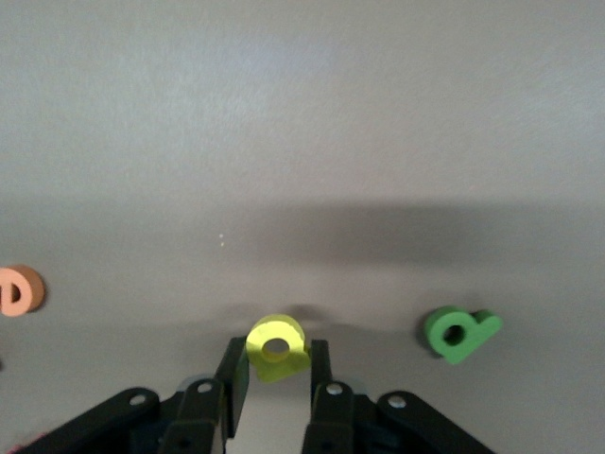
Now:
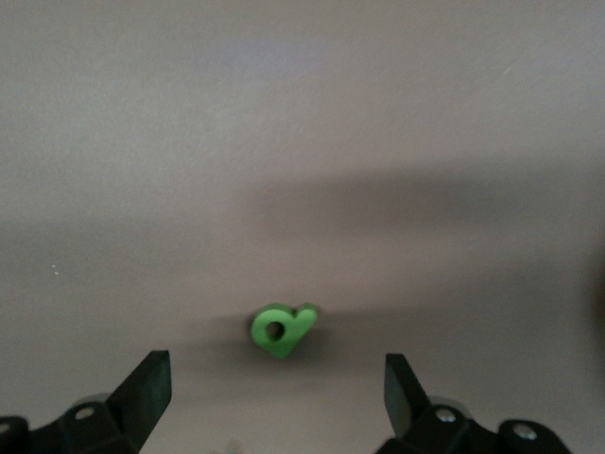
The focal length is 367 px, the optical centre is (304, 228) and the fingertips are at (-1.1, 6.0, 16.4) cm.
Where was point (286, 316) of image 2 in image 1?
[470, 321]
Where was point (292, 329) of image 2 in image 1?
[473, 335]
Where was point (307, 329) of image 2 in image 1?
[488, 337]
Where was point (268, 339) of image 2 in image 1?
[445, 342]
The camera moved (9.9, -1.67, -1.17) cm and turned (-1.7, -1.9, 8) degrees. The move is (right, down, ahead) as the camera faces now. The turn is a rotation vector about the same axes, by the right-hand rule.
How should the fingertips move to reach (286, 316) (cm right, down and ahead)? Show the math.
Match in image 1: (470, 321)
Lens distortion: small
With the camera's turn undone = (470, 321) rotated by (1.7, 1.9, -8) degrees = (495, 286)
Disparity in x = 495 - 286 = 209 px
Pixels from centre = 495 - 304 = 191 px
Depth = (focal length * move right - pixels from centre * move ahead) / disparity = (367 * 9.9 - 191 * (-1.17)) / 209 = (3633.3 - (-223.47)) / 209 = 3856.77 / 209 = 18.5 cm
Right of the camera = (x - centre x) * depth / focal length = (286 - 304) * 18.5 / 367 = -0.9 cm
Down from the camera = (y - centre y) * depth / focal length = (316 - 228) * 18.5 / 367 = 4.4 cm
From the fingertips = (right, down, depth) - fingertips = (-0.9, 4.4, 18.5) - (-1.1, 6.0, 16.4) = (0.2, -1.6, 2.1) cm
Would closing now pinch that exact spot? no
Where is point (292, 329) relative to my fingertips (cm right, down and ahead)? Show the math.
Match in image 1: (473, 335)
Lens distortion: small
With the camera's turn undone = (473, 335) rotated by (1.7, 1.9, -8) degrees = (499, 299)
Disparity in x = 499 - 292 = 207 px
Pixels from centre = 499 - 304 = 195 px
Depth = (focal length * move right - pixels from centre * move ahead) / disparity = (367 * 9.9 - 195 * (-1.17)) / 207 = (3633.3 - (-228.15)) / 207 = 3861.45 / 207 = 18.7 cm
Right of the camera = (x - centre x) * depth / focal length = (292 - 304) * 18.7 / 367 = -0.6 cm
Down from the camera = (y - centre y) * depth / focal length = (329 - 228) * 18.7 / 367 = 5.1 cm
From the fingertips = (right, down, depth) - fingertips = (-0.6, 5.1, 18.7) - (-1.1, 6.0, 16.4) = (0.5, -0.9, 2.3) cm
Would closing now pinch that exact spot? no
